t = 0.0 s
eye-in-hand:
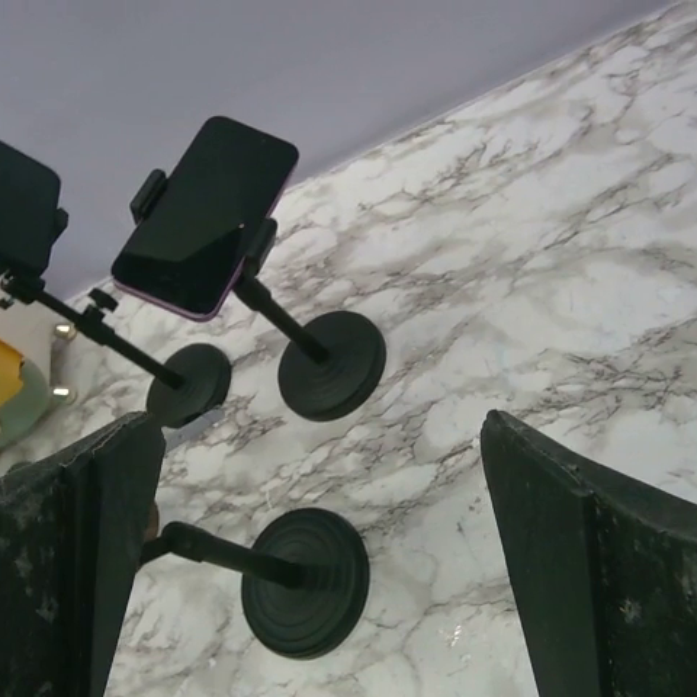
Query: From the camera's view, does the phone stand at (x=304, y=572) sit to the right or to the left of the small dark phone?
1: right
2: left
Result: 1
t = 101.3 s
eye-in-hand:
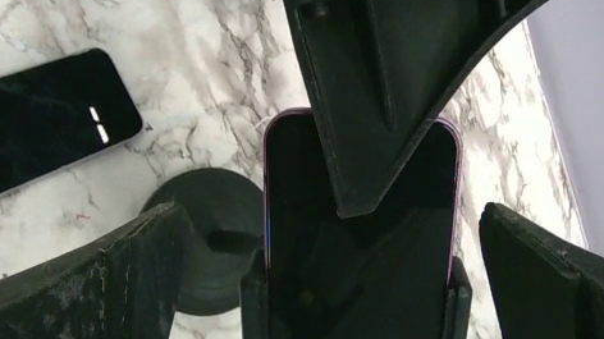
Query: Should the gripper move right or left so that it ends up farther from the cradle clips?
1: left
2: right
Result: 2
